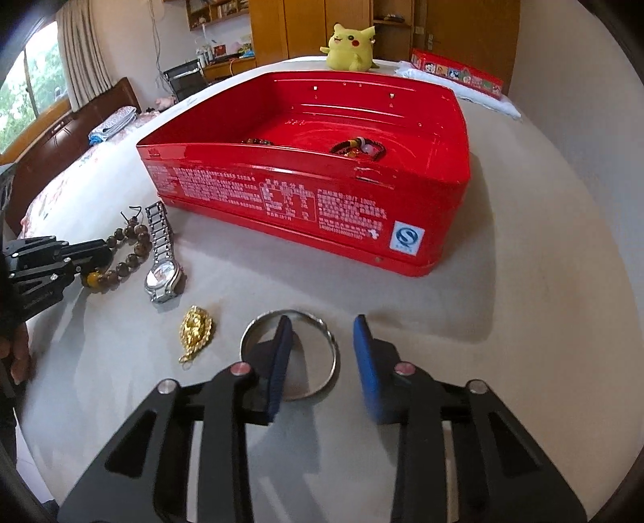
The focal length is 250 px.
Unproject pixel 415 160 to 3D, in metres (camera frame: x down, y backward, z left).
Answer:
(-0.104, -0.223, -0.093)

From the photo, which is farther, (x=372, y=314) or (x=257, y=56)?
(x=257, y=56)

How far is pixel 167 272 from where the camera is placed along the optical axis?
0.465 feet

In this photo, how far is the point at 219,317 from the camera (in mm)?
130

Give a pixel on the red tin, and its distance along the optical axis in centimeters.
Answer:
(306,161), 10.8 centimeters

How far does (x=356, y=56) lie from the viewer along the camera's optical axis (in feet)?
1.542

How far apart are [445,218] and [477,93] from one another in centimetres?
60.7

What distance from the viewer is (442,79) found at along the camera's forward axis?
0.428 meters

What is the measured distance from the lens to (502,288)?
13.1 cm

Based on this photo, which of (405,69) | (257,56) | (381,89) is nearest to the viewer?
(381,89)

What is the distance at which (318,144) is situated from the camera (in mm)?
245

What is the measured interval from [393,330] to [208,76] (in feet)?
9.959

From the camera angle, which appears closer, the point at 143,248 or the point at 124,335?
the point at 124,335

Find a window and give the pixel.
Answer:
(32, 81)

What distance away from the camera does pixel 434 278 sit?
140mm

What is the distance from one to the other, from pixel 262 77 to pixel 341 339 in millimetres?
341

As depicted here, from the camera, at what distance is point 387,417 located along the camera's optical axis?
0.063 meters

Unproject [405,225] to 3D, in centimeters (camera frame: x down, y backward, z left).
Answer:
(-1.9, -11.4, -4.0)
